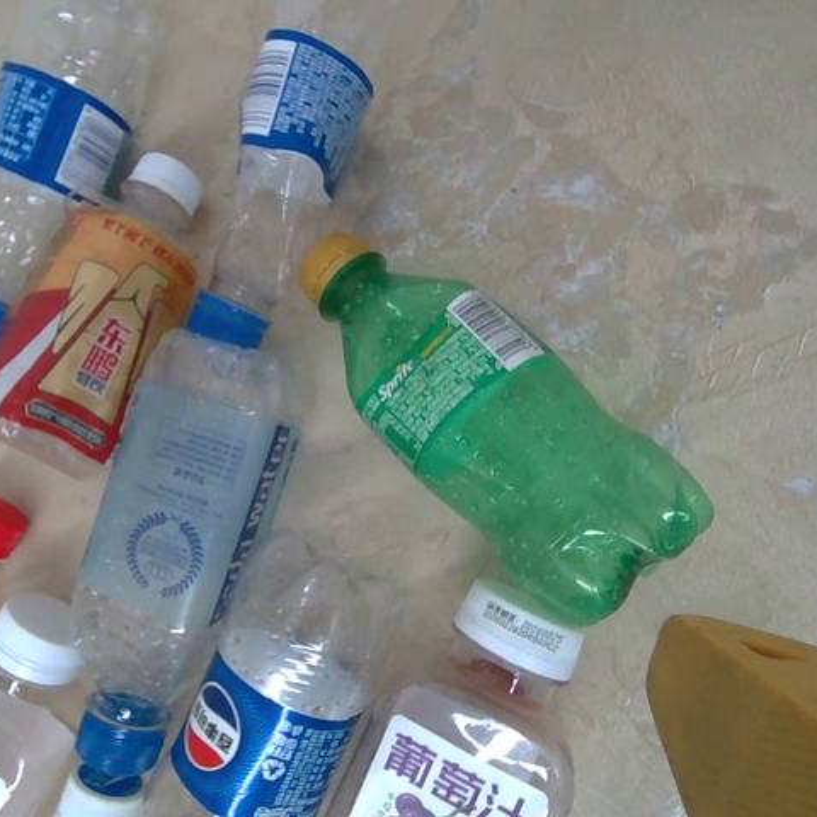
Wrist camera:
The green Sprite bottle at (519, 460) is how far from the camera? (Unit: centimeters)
About 19.8 cm.

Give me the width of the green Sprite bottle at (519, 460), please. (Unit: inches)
About 2.3 in.

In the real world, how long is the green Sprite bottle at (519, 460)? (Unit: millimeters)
About 154 mm.

